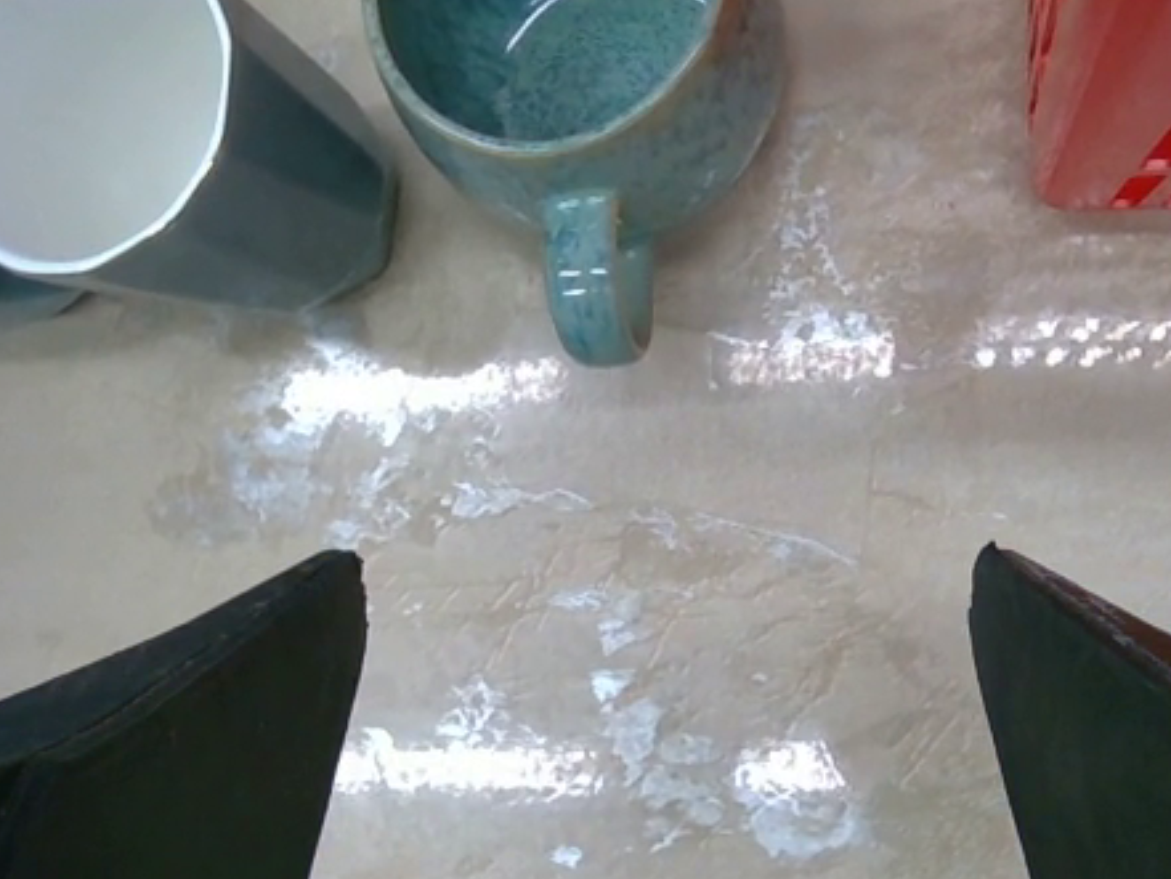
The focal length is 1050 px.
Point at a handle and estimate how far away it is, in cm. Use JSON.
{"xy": [596, 274], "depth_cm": 25.3}
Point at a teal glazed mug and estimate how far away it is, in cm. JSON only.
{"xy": [574, 19], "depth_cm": 31.8}
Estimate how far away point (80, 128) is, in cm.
27.1
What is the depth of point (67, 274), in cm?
23.2
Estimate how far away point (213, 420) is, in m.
0.348
